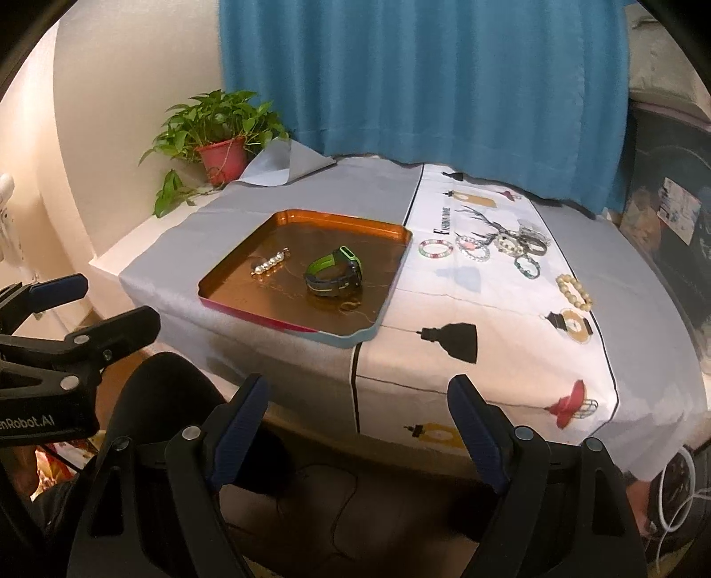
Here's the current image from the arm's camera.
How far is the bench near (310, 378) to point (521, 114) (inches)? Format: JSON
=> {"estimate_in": 29.9}
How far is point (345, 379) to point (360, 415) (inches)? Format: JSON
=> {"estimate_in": 3.4}
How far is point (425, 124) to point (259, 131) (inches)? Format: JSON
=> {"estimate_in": 18.4}
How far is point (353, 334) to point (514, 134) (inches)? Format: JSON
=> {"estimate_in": 26.7}
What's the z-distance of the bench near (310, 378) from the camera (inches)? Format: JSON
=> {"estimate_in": 12.0}
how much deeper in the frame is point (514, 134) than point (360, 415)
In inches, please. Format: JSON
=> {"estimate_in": 7.6}
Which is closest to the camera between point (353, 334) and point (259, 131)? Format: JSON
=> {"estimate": "point (353, 334)"}
